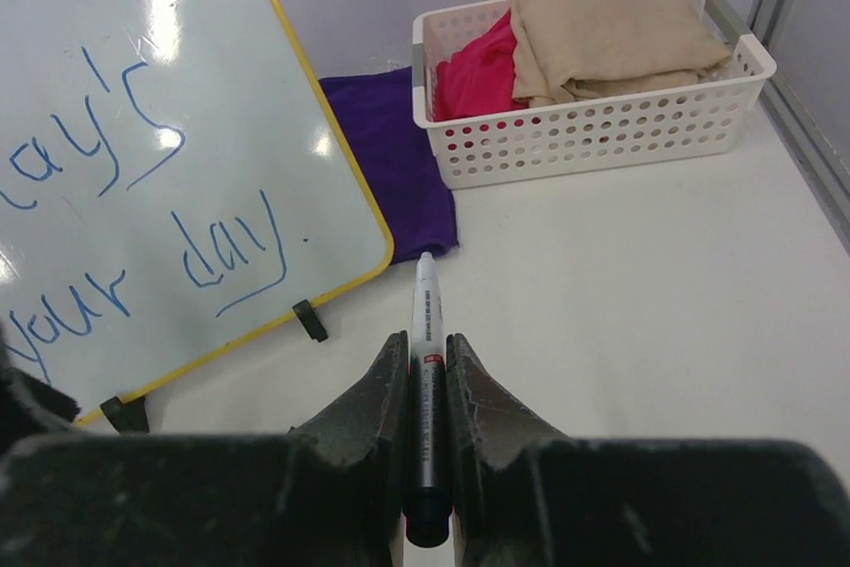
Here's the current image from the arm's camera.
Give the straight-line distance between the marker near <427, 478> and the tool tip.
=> 56 mm, roughly.
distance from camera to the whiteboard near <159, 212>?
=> Estimated at 363 mm.
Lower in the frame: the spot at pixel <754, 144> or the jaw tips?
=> In the frame, the jaw tips appear lower than the spot at pixel <754, 144>.
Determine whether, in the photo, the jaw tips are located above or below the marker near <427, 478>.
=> In the photo, the jaw tips are above the marker near <427, 478>.
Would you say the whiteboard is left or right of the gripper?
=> Confirmed: left.
